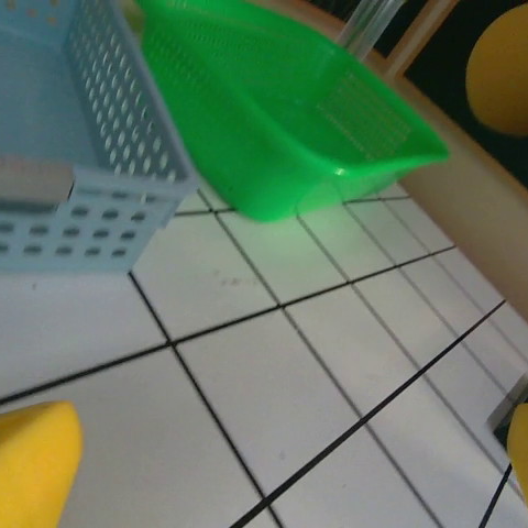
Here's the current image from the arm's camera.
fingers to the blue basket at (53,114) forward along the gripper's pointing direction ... 27.1 centimeters
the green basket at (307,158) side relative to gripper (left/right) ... right
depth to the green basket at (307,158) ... 29.8 centimeters
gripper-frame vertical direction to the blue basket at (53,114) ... up
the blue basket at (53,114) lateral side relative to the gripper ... left
